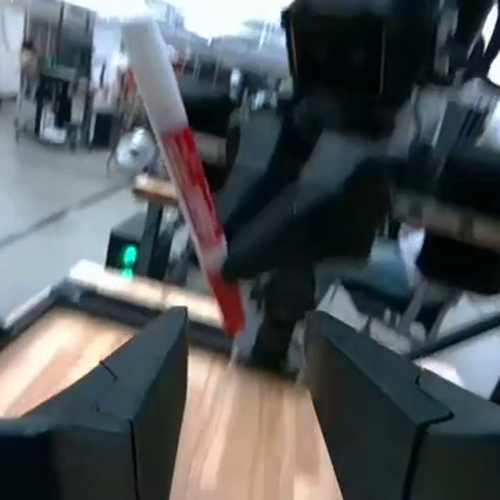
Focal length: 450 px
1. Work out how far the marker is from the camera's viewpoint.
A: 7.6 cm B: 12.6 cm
B
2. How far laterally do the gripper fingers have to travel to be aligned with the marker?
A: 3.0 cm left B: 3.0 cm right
A
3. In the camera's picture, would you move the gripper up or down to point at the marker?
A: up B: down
A
